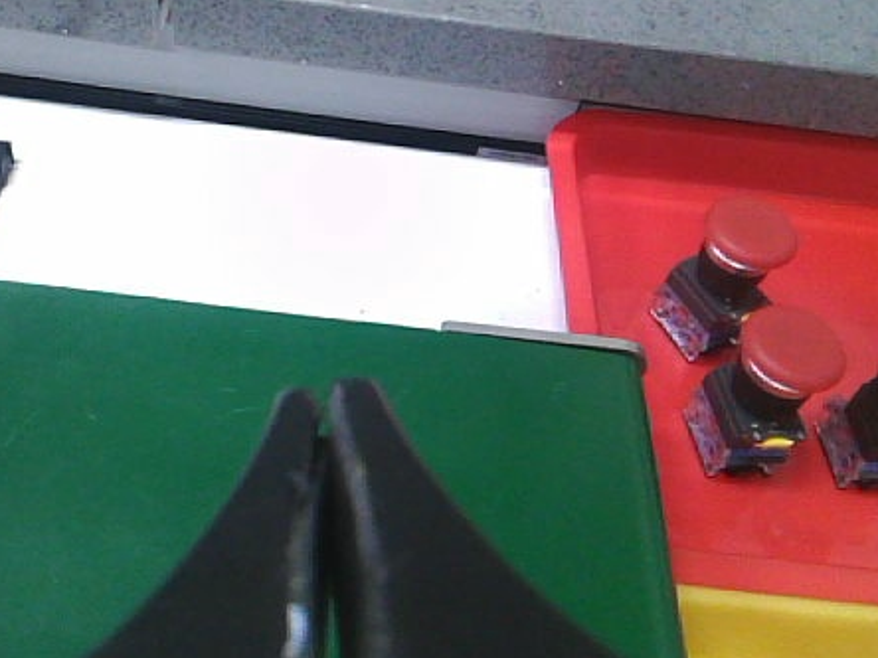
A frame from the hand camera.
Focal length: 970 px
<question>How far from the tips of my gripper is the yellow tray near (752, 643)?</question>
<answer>12.4 inches</answer>
